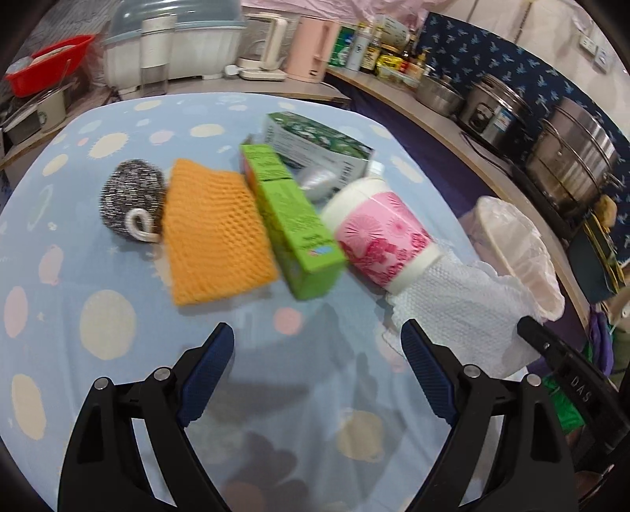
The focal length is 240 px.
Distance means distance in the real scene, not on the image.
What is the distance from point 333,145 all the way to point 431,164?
51.5 cm

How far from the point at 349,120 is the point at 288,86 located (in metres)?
0.32

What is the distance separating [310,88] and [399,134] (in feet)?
0.99

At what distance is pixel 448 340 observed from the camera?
16.1cm

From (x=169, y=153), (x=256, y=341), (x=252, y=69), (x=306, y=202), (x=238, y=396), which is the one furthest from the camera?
(x=252, y=69)

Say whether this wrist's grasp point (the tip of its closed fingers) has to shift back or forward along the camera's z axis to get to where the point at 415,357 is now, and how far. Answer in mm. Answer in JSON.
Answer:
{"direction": "back", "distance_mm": 38}

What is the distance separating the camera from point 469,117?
0.61 meters

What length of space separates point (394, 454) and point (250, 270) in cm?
16.0

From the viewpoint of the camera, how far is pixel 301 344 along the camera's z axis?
15.2 centimetres

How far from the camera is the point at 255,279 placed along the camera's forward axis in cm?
14.1

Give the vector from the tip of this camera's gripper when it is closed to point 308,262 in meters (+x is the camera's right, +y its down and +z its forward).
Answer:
(-0.004, -0.031, 0.009)

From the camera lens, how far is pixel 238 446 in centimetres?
10.1

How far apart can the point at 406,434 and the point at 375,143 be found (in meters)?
0.40

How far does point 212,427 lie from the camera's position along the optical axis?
10.4 centimetres

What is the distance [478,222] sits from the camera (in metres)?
0.30

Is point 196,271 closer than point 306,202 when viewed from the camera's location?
Yes

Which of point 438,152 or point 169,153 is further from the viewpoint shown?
point 438,152

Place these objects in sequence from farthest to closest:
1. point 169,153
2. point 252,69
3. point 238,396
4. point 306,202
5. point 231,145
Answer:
point 252,69, point 231,145, point 169,153, point 306,202, point 238,396

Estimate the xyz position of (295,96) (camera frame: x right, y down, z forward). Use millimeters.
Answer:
(-54, -427, 549)

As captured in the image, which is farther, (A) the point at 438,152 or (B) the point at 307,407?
(A) the point at 438,152

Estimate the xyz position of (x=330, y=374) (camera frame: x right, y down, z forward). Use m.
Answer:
(0.009, 0.077, 0.144)

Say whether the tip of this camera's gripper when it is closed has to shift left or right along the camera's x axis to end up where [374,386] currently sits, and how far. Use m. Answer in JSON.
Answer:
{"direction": "right", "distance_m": 0.040}

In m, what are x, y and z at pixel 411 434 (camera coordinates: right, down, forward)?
(0.068, 0.128, 0.128)

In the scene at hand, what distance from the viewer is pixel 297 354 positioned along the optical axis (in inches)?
5.78

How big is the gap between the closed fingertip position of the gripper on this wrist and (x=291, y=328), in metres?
0.03

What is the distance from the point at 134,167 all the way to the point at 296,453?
0.707ft

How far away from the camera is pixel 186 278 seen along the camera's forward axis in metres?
0.13
